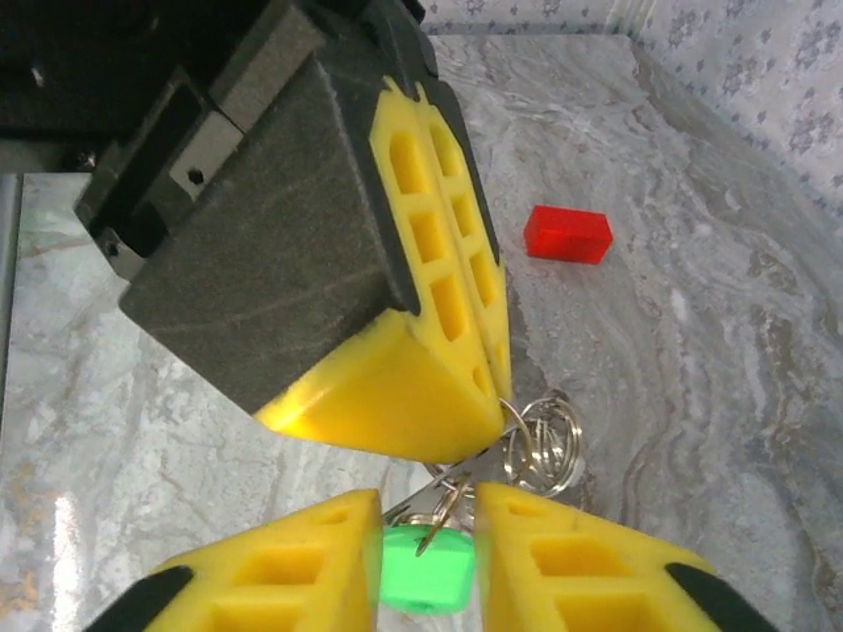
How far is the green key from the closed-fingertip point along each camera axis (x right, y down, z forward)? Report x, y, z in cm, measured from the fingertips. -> 0.1, 2.2, 1.8
